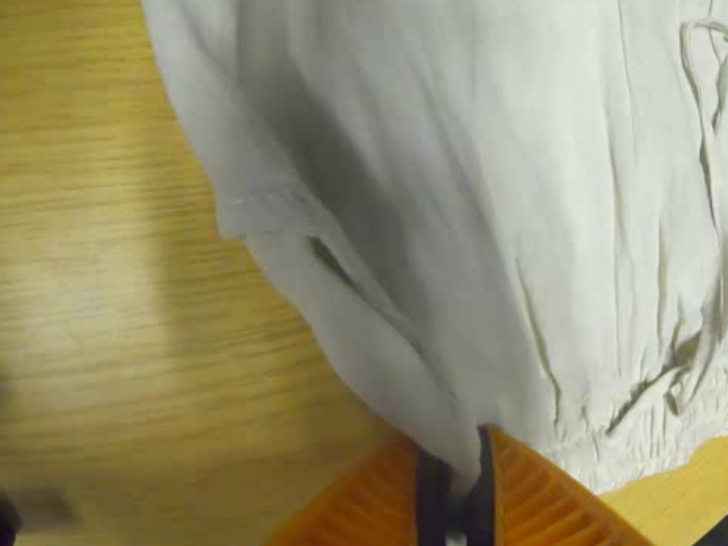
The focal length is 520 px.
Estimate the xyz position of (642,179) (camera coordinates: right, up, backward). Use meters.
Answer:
(0.111, 0.041, -0.175)

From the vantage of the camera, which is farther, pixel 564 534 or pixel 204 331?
pixel 204 331

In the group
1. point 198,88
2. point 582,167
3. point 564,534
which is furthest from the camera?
point 582,167

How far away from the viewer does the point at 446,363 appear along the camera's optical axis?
0.465 feet

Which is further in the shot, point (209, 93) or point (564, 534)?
point (209, 93)

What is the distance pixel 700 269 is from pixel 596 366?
8.0 cm

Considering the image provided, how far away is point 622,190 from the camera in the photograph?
170mm

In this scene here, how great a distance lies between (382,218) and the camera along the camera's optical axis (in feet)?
0.446

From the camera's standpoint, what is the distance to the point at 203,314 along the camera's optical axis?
0.122 m

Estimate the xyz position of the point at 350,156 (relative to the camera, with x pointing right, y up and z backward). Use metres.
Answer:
(-0.004, 0.035, -0.131)

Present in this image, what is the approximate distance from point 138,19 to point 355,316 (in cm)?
10.9

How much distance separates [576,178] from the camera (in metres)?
0.159

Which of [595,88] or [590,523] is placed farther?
[595,88]

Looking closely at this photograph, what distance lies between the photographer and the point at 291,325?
0.430 feet

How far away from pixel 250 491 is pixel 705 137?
0.827ft

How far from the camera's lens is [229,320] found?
4.91 inches

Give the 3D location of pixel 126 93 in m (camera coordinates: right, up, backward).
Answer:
(-0.064, 0.049, -0.111)

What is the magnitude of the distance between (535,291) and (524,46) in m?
0.096

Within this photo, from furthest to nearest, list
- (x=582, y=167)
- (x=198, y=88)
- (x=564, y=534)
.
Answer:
(x=582, y=167)
(x=198, y=88)
(x=564, y=534)

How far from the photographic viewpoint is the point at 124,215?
0.114m

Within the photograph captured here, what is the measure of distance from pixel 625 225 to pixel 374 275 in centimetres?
10.4

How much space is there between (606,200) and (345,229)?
100 mm

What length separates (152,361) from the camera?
0.117 meters
